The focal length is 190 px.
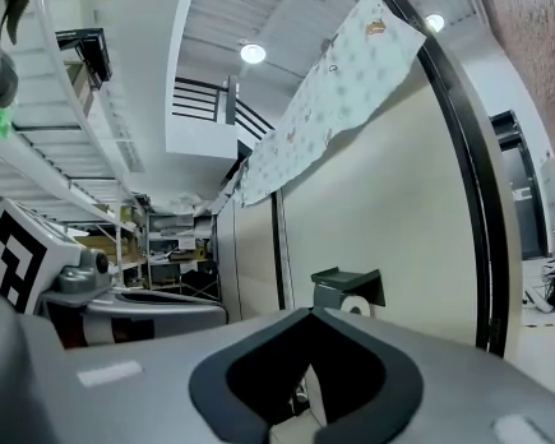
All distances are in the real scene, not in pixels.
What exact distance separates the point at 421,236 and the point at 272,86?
5.24 metres

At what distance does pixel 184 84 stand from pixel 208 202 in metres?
2.13

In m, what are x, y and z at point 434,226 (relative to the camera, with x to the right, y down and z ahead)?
(0.274, 0.010, 0.270)

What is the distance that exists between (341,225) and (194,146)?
106.85 inches

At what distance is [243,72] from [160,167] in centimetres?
302.7

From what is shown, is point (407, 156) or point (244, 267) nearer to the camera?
point (407, 156)

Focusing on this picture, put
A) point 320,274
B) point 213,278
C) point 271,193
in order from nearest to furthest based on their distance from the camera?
point 320,274
point 271,193
point 213,278

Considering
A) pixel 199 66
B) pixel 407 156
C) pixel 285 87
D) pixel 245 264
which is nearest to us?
pixel 407 156

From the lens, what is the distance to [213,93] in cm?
309.7

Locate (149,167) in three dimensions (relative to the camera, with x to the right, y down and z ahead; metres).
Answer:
(-2.102, -0.849, 2.913)

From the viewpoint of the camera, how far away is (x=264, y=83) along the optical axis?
4.17 m

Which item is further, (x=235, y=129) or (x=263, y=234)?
(x=235, y=129)

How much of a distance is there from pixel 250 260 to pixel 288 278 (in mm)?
495

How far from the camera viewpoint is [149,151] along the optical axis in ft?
8.11

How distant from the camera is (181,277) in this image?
248.0 cm

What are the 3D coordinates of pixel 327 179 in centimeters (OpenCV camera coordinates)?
(16.1, -14.2, 60.8)

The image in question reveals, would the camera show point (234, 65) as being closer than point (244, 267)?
No

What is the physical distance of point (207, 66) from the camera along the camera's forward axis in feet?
11.95

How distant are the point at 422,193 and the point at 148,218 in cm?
381.4

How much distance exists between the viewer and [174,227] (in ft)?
10.89

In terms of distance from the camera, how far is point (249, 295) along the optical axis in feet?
4.87

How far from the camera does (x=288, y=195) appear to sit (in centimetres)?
94.4

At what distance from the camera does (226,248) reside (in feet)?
6.98
